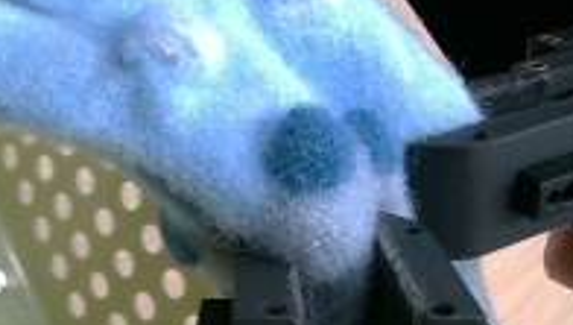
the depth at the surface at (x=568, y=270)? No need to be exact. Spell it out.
Eight inches
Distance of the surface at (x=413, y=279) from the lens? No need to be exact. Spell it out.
Three inches
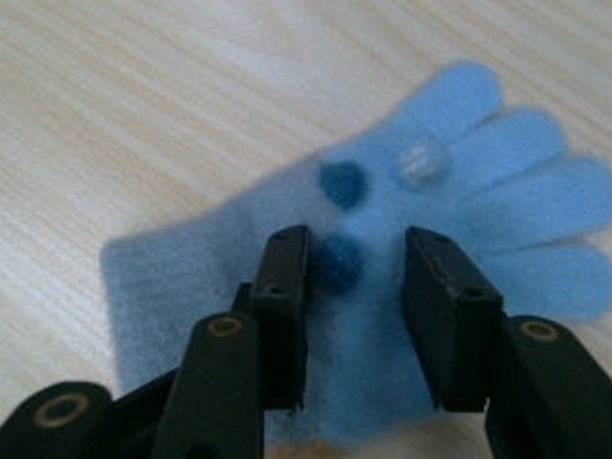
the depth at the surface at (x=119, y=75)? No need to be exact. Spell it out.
Five inches
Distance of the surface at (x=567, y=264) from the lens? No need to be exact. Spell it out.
Four inches
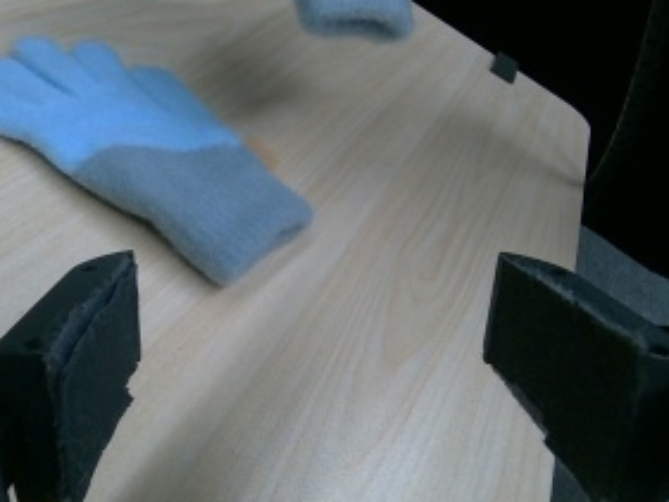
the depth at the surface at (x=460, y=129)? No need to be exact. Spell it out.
Thirteen inches
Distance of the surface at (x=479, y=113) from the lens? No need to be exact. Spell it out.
Fourteen inches
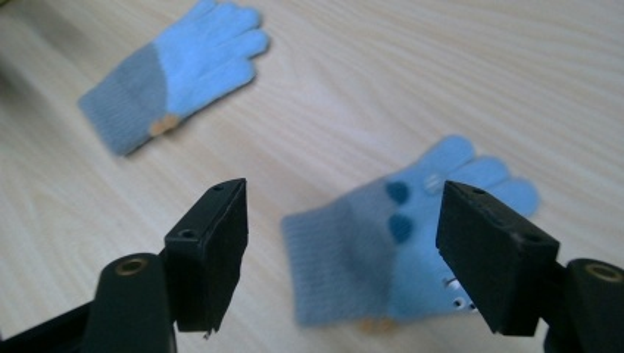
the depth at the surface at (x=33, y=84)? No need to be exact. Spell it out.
Ten inches
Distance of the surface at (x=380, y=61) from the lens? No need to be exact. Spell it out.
Eight inches
